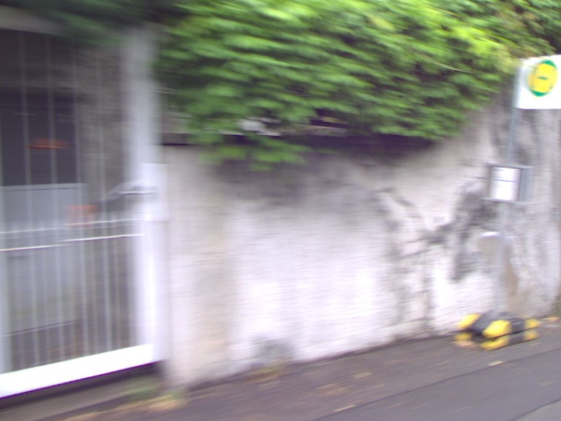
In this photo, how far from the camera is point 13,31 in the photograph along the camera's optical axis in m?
3.45

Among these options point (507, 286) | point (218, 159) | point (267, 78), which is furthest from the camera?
point (507, 286)

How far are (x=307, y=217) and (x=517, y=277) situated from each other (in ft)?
10.0

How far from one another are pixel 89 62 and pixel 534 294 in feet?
17.5

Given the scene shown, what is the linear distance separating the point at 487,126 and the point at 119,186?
12.8 ft

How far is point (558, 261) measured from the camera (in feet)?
23.0

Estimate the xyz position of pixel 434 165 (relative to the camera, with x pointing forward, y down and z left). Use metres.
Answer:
(5.65, -0.41, -1.45)

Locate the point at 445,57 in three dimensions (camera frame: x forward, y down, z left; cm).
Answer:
(516, -128, -144)

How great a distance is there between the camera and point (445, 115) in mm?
5203

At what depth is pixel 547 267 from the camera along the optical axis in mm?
6872

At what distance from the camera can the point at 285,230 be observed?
461 cm

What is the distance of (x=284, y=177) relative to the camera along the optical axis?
4404 mm

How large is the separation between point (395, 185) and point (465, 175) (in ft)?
3.24

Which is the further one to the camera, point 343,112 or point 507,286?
point 507,286

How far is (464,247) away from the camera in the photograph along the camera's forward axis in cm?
590

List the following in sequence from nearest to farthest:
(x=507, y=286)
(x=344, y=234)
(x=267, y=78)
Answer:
(x=267, y=78) → (x=344, y=234) → (x=507, y=286)

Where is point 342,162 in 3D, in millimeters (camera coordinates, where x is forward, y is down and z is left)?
(4955, -377, -516)

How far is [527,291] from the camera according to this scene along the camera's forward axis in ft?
21.8

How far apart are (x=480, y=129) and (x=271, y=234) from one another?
279cm

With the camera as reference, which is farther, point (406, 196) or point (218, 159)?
point (406, 196)

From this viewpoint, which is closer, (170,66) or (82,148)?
(170,66)

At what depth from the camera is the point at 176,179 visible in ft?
13.3

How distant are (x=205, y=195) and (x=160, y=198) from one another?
31 centimetres
